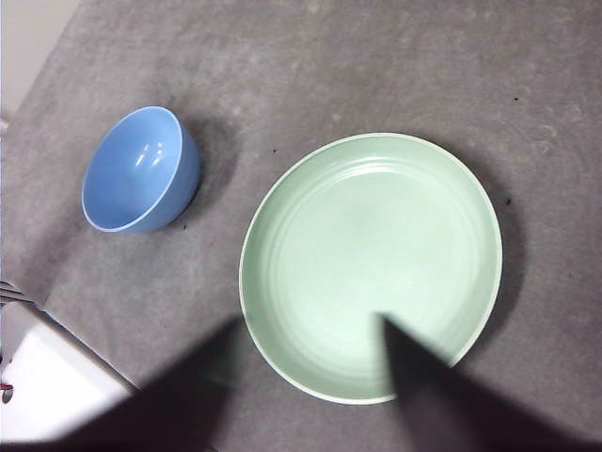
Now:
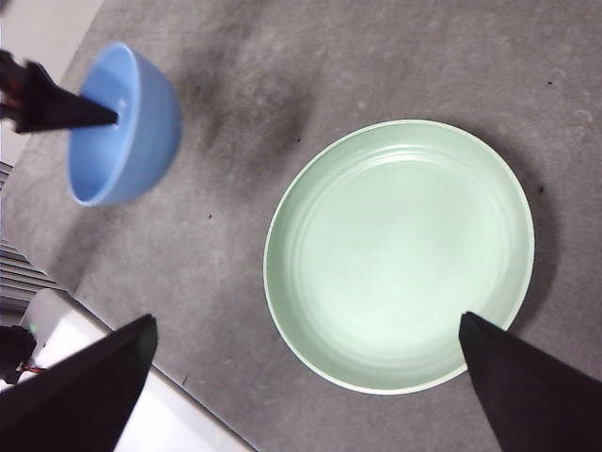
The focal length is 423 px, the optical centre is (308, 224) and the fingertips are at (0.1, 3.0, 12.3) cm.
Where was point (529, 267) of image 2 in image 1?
[498, 276]
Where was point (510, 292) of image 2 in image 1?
[480, 300]
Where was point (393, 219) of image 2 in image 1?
[367, 230]
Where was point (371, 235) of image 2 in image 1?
[345, 245]
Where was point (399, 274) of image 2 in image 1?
[372, 283]
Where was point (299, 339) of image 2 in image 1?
[274, 349]
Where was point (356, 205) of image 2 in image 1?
[331, 215]
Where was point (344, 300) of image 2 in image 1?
[319, 309]
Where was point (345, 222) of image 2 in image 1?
[321, 232]
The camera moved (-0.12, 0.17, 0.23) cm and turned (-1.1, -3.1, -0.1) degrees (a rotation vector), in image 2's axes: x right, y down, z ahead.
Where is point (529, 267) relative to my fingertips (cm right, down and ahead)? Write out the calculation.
In image 1: (498, 276)
Lens distortion: small
With the camera's turn undone = (498, 276) rotated by (1.1, 3.1, 0.1) degrees = (526, 269)
Disparity in x = 526 - 529 = -3 px, too small to triangulate
Depth by eye: about 25.1 cm
Right of the camera = (x - centre x) * depth / focal length = (529 - 308) * 25.1 / 423 = 13.1 cm
Down from the camera = (y - centre y) * depth / focal length = (267 - 224) * 25.1 / 423 = 2.6 cm
Offset = (right, down, depth) - fingertips = (13.1, 2.6, 25.1) - (0.1, 3.0, 12.3) = (13.0, -0.4, 12.8) cm
If I closed now, would that point be between the fingertips? no
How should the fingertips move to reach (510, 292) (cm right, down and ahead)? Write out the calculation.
In image 1: (480, 300)
Lens distortion: small
With the camera's turn undone = (480, 300) rotated by (1.1, 3.1, 0.1) degrees = (507, 294)
Disparity in x = 507 - 510 = -3 px, too small to triangulate
Depth by eye: about 26.0 cm
Right of the camera = (x - centre x) * depth / focal length = (510 - 308) * 26.0 / 423 = 12.4 cm
Down from the camera = (y - centre y) * depth / focal length = (292 - 224) * 26.0 / 423 = 4.2 cm
Offset = (right, down, depth) - fingertips = (12.4, 4.2, 26.0) - (0.1, 3.0, 12.3) = (12.3, 1.2, 13.7) cm
If I closed now, would that point be between the fingertips? no
